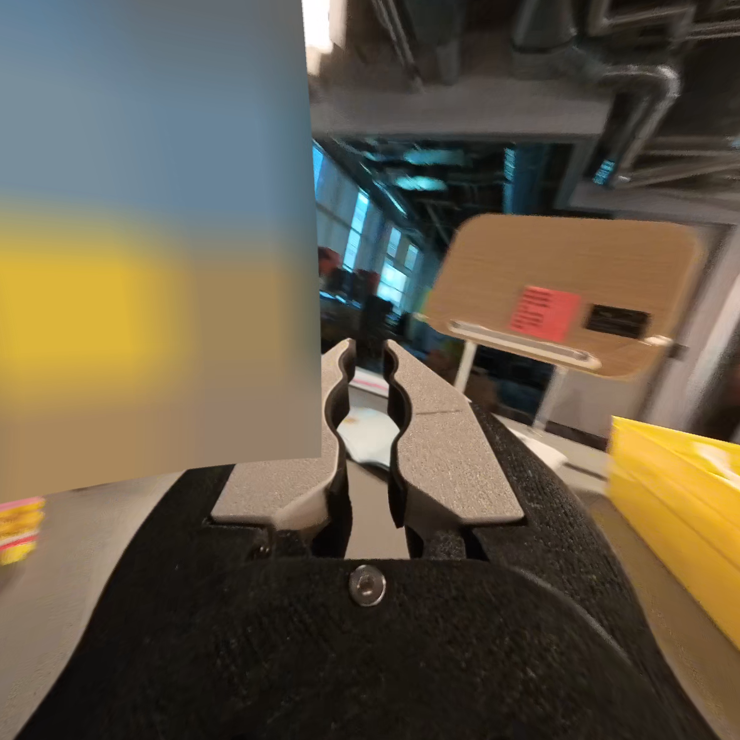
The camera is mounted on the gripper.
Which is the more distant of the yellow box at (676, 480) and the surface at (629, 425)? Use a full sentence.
Between the yellow box at (676, 480) and the surface at (629, 425), the more distant from the lens is the surface at (629, 425).
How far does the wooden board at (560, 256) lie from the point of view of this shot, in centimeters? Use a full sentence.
Relative to the camera, the wooden board at (560, 256) sits at a depth of 48.8 cm.
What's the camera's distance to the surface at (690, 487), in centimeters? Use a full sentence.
The surface at (690, 487) sits 26.7 cm from the camera.
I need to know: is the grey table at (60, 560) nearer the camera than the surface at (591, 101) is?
Yep
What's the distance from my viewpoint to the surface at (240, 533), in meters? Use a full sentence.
In camera coordinates, the surface at (240, 533) has a depth of 0.062 m.
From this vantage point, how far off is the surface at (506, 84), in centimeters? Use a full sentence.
The depth of the surface at (506, 84) is 246.2 cm.
